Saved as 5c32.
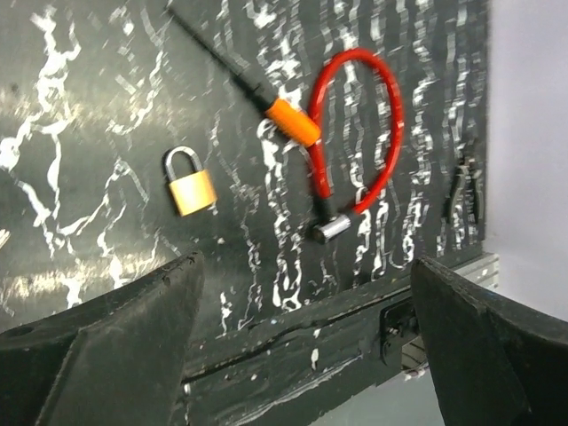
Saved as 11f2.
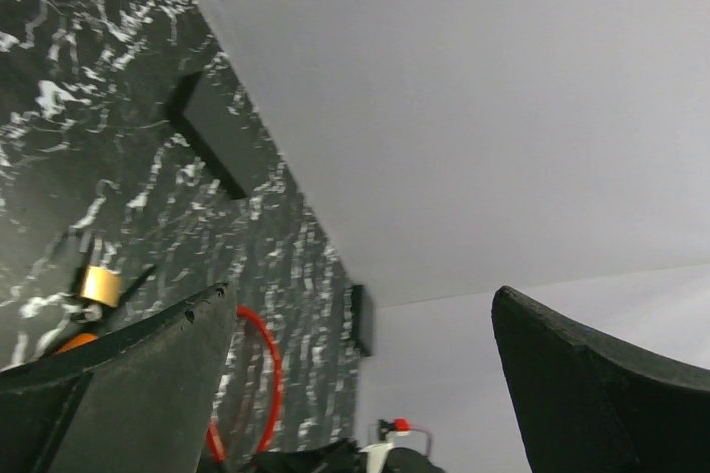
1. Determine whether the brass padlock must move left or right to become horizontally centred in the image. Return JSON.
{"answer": "right"}
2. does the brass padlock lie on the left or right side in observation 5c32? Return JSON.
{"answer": "left"}
